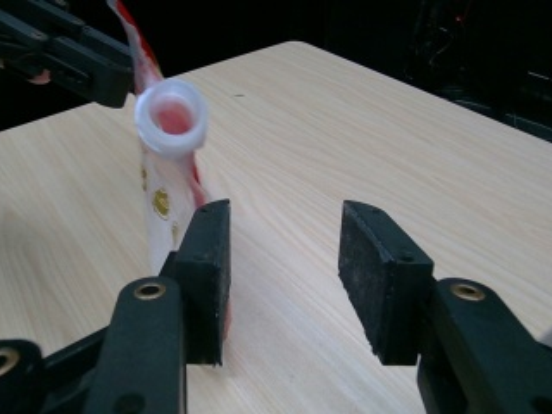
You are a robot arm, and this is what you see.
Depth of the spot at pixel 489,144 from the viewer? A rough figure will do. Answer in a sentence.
The camera depth at the spot at pixel 489,144 is 454 millimeters.

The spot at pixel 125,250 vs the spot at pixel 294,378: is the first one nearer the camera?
No.

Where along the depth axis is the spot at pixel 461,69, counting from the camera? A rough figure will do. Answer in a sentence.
The z-distance from the camera to the spot at pixel 461,69 is 1819 millimeters.

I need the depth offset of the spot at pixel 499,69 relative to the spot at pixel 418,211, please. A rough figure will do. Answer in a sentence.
How much farther the spot at pixel 499,69 is than the spot at pixel 418,211 from the camera: 1275 millimeters.

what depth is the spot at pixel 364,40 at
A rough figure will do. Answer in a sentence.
The camera is separated from the spot at pixel 364,40 by 1508 millimeters.

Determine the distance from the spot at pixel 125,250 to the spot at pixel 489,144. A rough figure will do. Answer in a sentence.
The direct distance between the spot at pixel 125,250 and the spot at pixel 489,144 works out to 420 millimeters.

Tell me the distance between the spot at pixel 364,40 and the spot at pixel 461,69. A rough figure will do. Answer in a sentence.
The distance separating the spot at pixel 364,40 and the spot at pixel 461,69 is roughly 611 millimeters.

